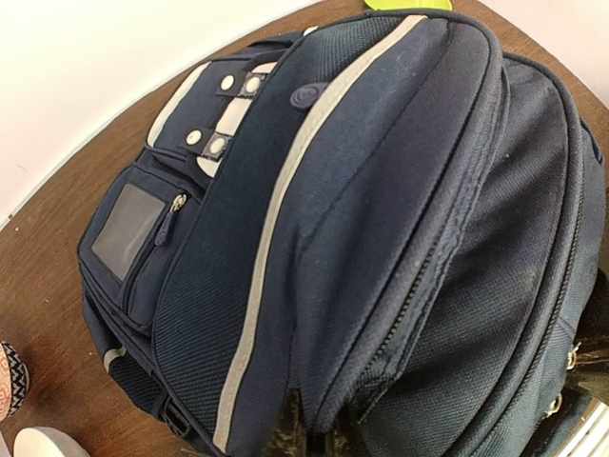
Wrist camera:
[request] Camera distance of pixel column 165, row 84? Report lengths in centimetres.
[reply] 41.5
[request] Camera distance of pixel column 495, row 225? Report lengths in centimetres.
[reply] 9.5
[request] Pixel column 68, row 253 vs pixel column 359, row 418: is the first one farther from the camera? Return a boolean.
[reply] true
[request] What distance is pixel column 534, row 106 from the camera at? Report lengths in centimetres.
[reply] 10.2
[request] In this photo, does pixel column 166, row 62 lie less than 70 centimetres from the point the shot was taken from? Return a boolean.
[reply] true
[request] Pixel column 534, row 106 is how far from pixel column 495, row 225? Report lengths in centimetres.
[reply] 5.8
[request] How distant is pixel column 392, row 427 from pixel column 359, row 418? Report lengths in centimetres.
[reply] 1.0
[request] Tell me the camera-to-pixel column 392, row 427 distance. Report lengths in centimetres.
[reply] 7.8
